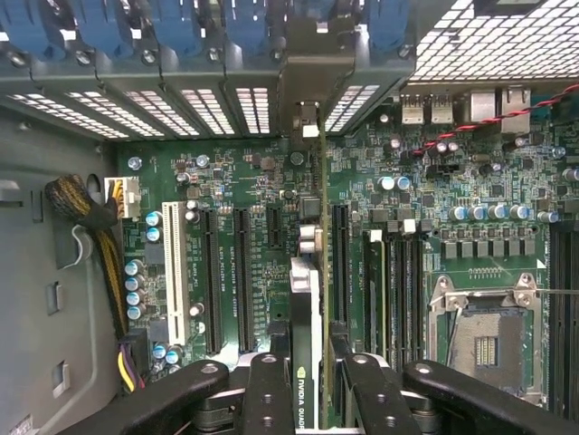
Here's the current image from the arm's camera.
**Question:** Find the difference in distance from the camera, the motherboard at (x=452, y=181) versus pixel (x=424, y=62). Report lengths in inches.
**Answer:** 2.6 inches

**Question:** Find the difference in distance from the camera, pixel (x=241, y=316) versus pixel (x=336, y=43). Report lengths in inches.
**Answer:** 4.5 inches

**Question:** Camera distance of pixel (x=461, y=320)? Report lengths in inches.
**Answer:** 9.1 inches

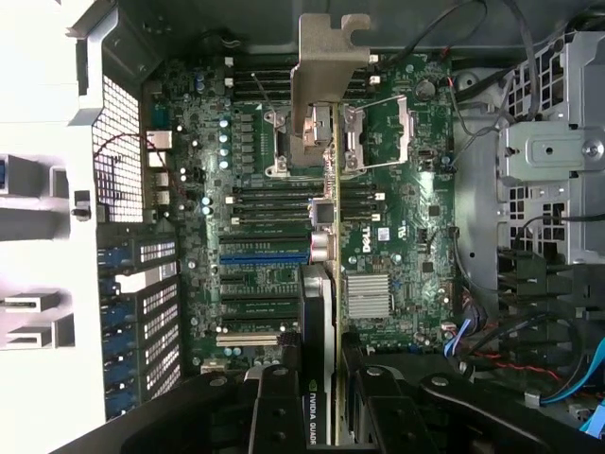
**Question:** Find the difference in distance from the camera, the green motherboard at (x=398, y=237) versus the gpu at (x=327, y=284). Report lengths in inches.
**Answer:** 9.7 inches

**Question:** Find the difference in distance from the camera, pixel (x=204, y=227) versus pixel (x=571, y=154). Report lengths in inches.
**Answer:** 2.8 inches

**Question:** Camera distance of pixel (x=30, y=192)? Report lengths in inches.
**Answer:** 15.0 inches

